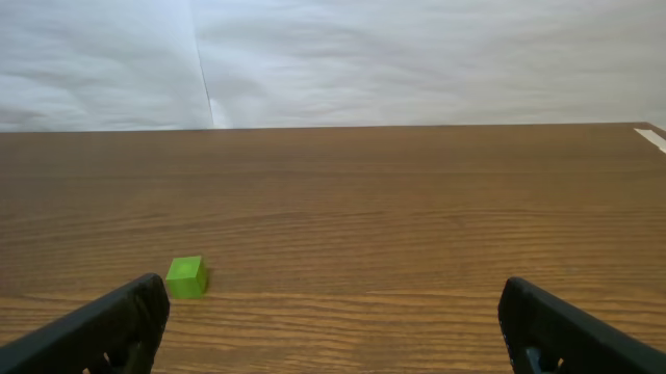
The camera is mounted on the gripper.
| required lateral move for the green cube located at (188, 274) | left |
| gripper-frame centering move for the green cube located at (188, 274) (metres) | left 0.13, down 0.13 |
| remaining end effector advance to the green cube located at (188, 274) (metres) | 0.15 |
